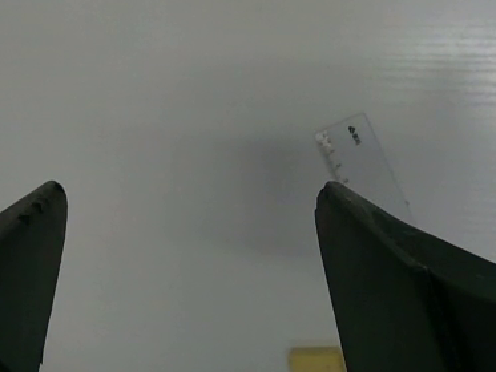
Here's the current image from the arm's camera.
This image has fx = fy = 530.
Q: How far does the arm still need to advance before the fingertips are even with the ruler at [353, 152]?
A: I'd say 11.2 cm.
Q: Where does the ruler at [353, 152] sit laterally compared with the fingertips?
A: From here, 9.7 cm to the right.
